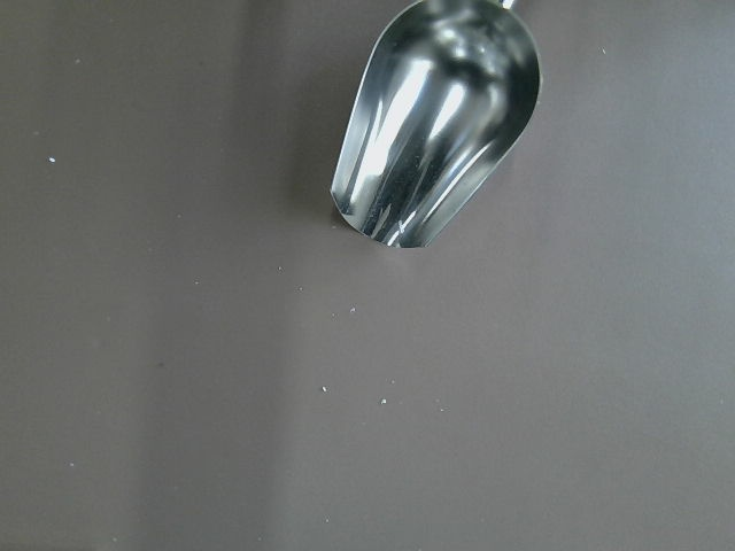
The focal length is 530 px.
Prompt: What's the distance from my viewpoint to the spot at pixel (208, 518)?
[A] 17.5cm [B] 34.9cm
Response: B

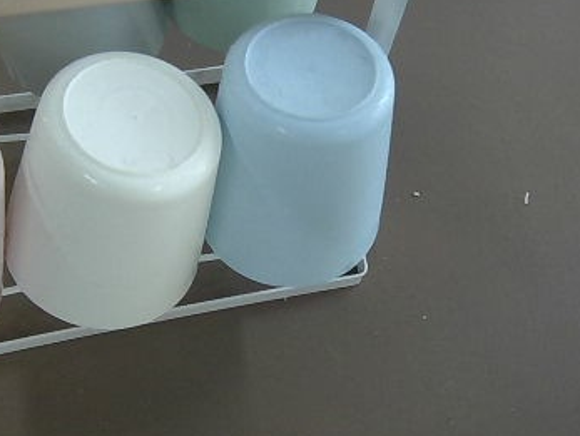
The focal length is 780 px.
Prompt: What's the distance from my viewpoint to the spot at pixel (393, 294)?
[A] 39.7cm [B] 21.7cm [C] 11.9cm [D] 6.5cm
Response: A

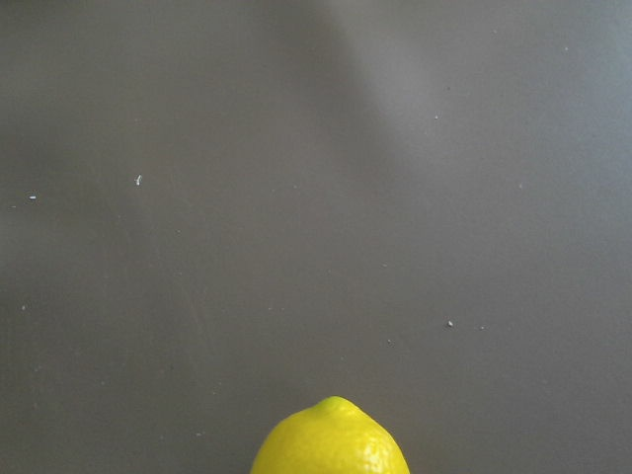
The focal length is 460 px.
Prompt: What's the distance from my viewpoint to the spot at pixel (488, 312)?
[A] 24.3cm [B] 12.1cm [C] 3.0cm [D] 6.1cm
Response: A

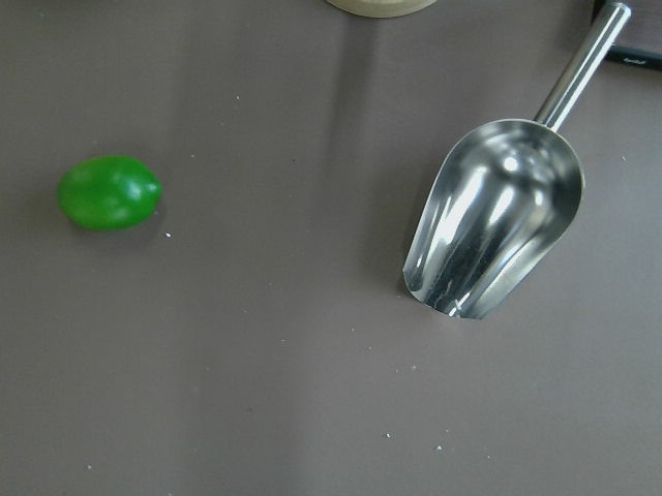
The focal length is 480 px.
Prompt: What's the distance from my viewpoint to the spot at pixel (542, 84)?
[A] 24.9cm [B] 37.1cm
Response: B

